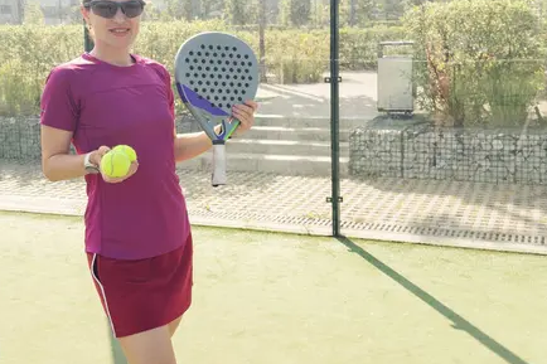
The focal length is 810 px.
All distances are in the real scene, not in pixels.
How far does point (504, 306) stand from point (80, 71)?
280 cm

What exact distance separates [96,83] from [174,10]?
8511mm

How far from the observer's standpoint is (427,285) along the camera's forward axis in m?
4.51

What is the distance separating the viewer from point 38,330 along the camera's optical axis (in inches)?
151

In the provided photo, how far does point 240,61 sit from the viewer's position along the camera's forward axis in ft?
7.90

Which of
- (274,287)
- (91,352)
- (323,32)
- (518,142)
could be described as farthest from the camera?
(323,32)

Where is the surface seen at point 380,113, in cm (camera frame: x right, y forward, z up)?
(113, 863, 73)

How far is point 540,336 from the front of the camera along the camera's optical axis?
148 inches

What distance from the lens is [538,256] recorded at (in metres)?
5.03

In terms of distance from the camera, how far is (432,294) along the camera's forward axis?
4367 mm

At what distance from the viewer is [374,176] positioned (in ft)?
25.1

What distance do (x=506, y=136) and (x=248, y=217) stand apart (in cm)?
262

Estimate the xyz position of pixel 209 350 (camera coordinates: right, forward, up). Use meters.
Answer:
(-0.28, 3.60, -0.75)

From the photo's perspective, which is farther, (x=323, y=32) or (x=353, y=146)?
(x=323, y=32)

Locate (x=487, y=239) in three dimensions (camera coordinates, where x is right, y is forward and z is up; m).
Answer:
(1.41, 5.41, -0.38)

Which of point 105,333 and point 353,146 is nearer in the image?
point 105,333

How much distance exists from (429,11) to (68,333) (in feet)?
18.9

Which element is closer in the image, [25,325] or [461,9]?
[25,325]

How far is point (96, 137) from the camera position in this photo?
2121 millimetres

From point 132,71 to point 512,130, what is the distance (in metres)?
6.02

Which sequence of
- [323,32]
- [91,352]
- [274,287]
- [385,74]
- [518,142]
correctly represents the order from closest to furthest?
[91,352], [274,287], [518,142], [385,74], [323,32]

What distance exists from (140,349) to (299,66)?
31.8ft

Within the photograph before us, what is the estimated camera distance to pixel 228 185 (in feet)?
25.0
